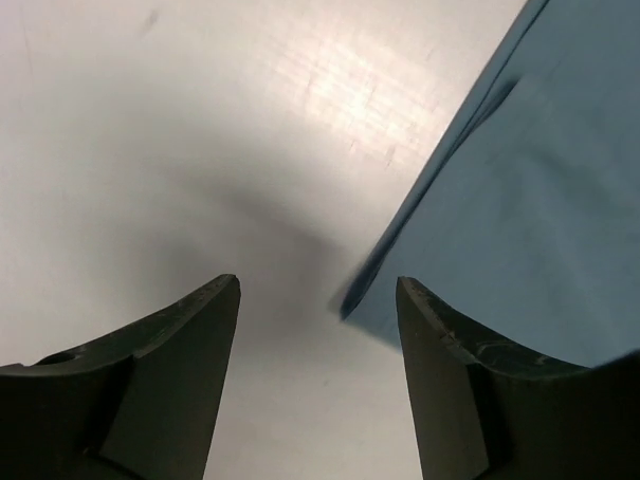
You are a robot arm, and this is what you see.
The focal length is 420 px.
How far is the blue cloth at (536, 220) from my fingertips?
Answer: 0.138 m
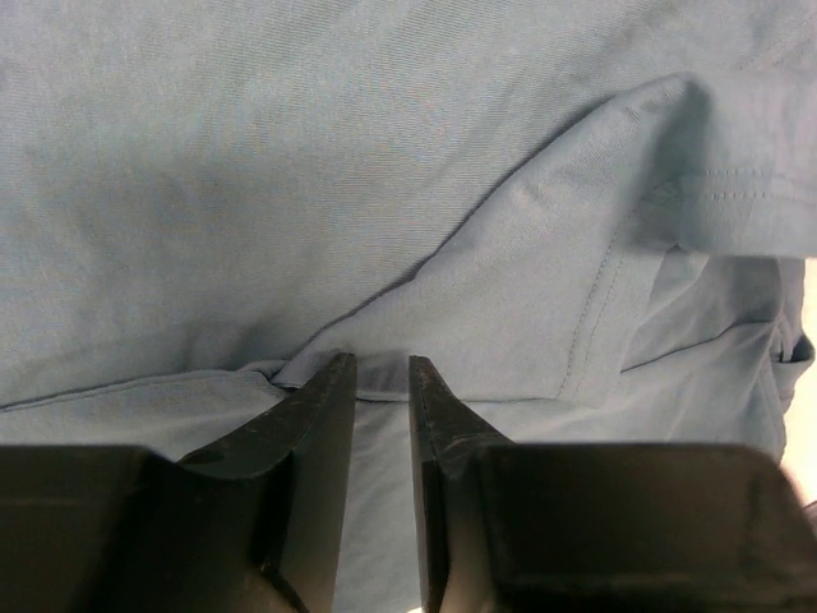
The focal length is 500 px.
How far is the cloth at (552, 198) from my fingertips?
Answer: 0.078 m
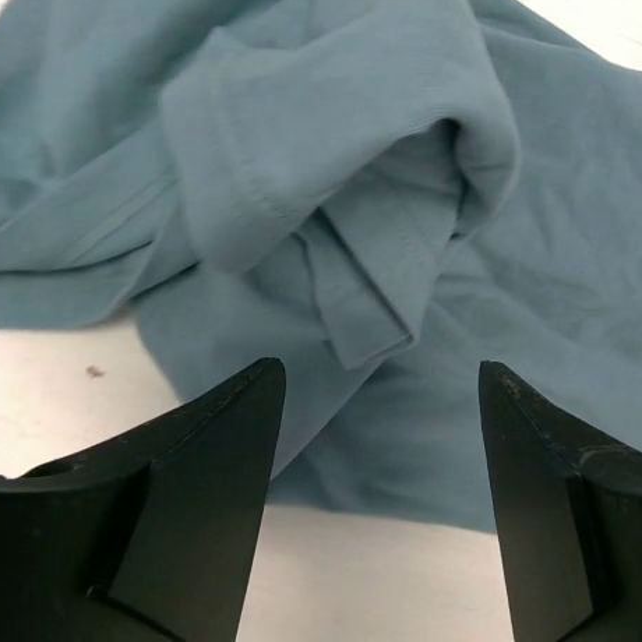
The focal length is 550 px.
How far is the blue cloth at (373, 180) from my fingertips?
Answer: 0.061 m
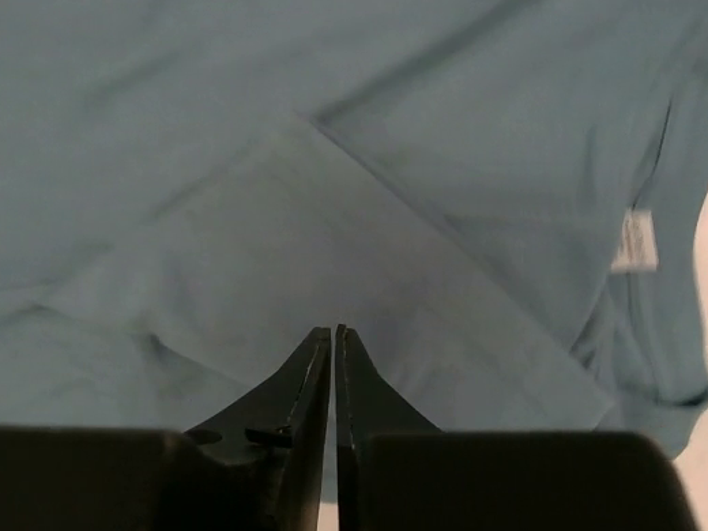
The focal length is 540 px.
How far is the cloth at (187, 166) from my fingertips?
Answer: 0.110 m
